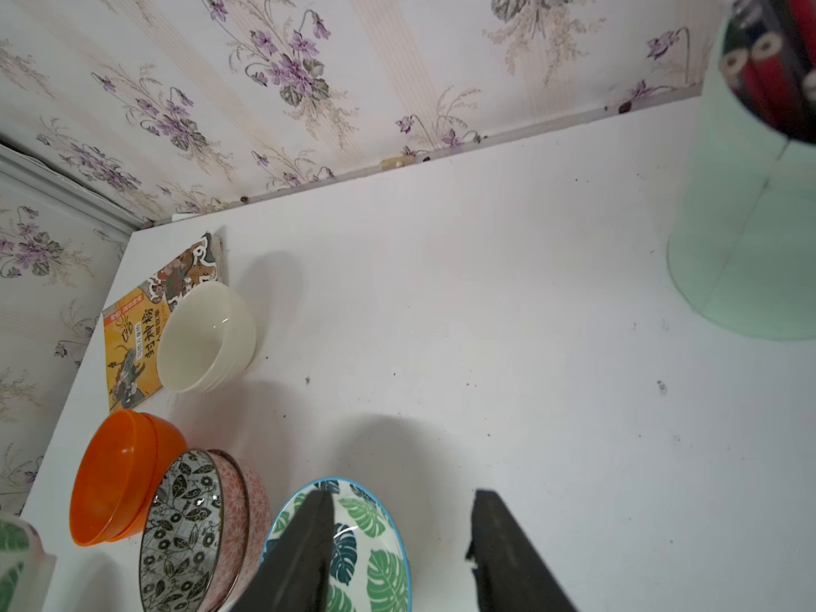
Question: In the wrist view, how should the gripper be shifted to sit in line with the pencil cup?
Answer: Move 140 mm to the right and 55 mm up to align with the pencil cup.

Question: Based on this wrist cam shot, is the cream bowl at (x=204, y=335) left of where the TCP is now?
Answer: yes

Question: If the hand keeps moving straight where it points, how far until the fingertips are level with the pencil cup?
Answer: Looks like 70 mm.

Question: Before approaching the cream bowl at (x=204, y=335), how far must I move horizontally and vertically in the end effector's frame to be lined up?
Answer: Aligning the claw with the cream bowl at (x=204, y=335) in the end effector's frame takes 228 mm to the left and 147 mm down.

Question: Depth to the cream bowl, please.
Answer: Close to 443 mm.

